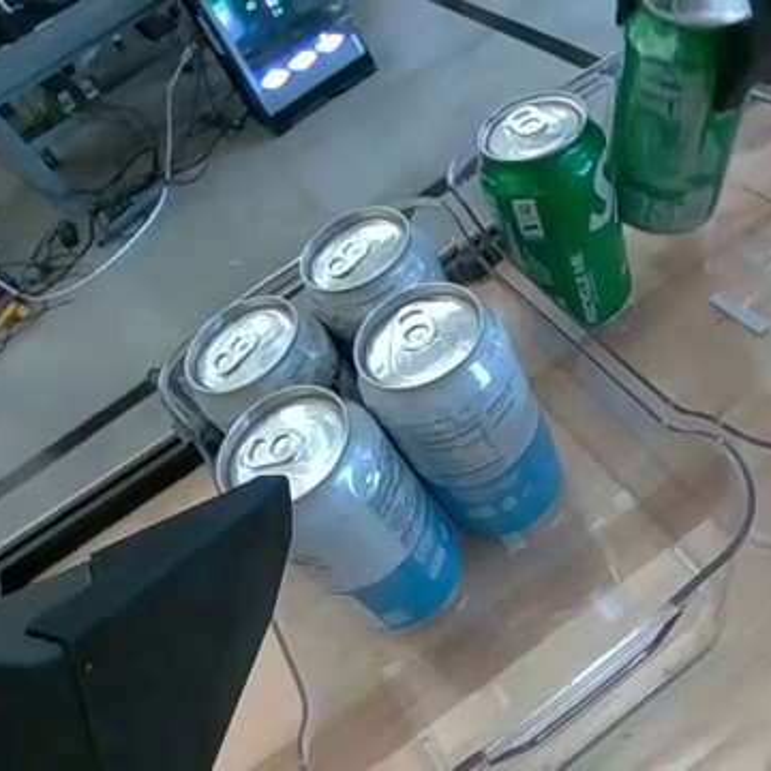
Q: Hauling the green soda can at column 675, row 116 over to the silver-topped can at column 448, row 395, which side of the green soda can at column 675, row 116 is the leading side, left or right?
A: Left.
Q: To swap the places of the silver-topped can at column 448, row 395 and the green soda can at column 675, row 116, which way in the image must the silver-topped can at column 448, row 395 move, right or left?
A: Right.
